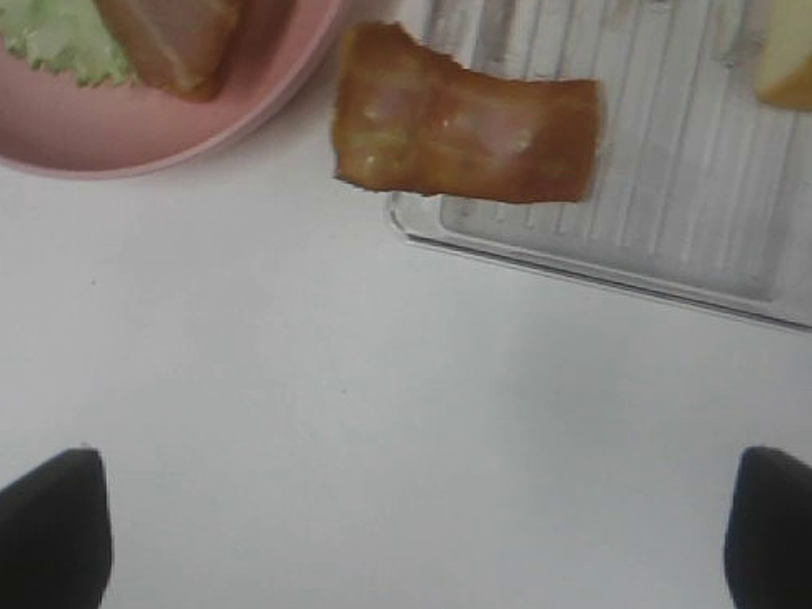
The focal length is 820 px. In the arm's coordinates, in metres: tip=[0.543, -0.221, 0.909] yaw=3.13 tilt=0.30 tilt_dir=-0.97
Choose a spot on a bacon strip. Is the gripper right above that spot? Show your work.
Bacon strip: pixel (424, 123)
Going straight down, the gripper lands at: (491, 328)
Error right in the image ≈ -0.020 m
Error up in the image ≈ 0.066 m
Image right, in the arm's axes = (cos(yaw), sin(yaw)) = (cos(3.13), sin(3.13)) = (-1.000, 0.012)
Image up, in the arm's axes = (-sin(yaw), cos(yaw)) = (-0.012, -1.000)
Move = error right * image right + error up * image up = -0.020 * (-1.000, 0.012) + 0.066 * (-0.012, -1.000) = (0.019, -0.066) m
Goal = tip + move = (0.543, -0.221) + (0.019, -0.066) = (0.562, -0.287) m
Distance to move = sqrt(0.019^2 + (-0.066)^2) = 0.069 m
Lined up (within 0.02 m)? 0.069 >= 0.02, so no
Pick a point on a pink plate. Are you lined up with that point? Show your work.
Pink plate: pixel (27, 119)
Going straight down, the gripper lands at: (491, 328)
Error right in the image ≈ -0.175 m
Error up in the image ≈ 0.071 m
Image right, in the arm's axes = (cos(yaw), sin(yaw)) = (cos(3.13), sin(3.13)) = (-1.000, 0.012)
Image up, in the arm's axes = (-sin(yaw), cos(yaw)) = (-0.012, -1.000)
Move = error right * image right + error up * image up = -0.175 * (-1.000, 0.012) + 0.071 * (-0.012, -1.000) = (0.174, -0.073) m
Goal = tip + move = (0.543, -0.221) + (0.174, -0.073) = (0.717, -0.294) m
Distance to move = sqrt(0.174^2 + (-0.073)^2) = 0.189 m
Lined up (within 0.02 m)? 0.189 >= 0.02, so no
